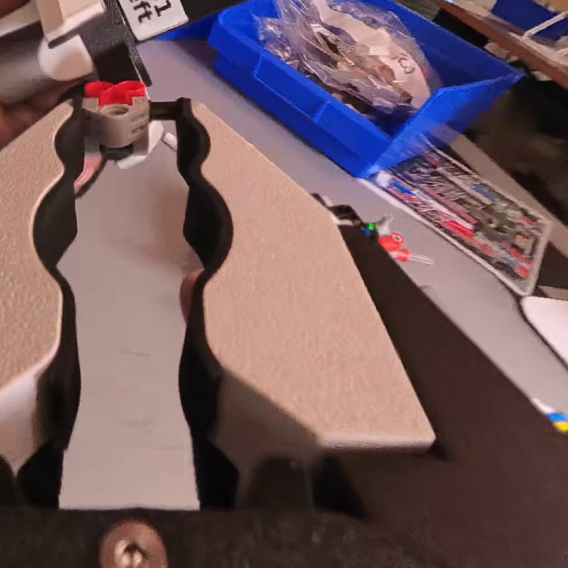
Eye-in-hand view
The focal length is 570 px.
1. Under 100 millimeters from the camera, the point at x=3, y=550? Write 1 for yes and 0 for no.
1
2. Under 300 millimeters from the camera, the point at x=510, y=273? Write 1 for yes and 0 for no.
0
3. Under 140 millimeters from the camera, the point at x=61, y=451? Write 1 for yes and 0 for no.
0
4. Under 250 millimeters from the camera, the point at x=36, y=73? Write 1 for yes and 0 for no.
1
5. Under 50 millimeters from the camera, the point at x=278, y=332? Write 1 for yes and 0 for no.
0
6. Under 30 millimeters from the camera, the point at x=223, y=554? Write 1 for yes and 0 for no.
0
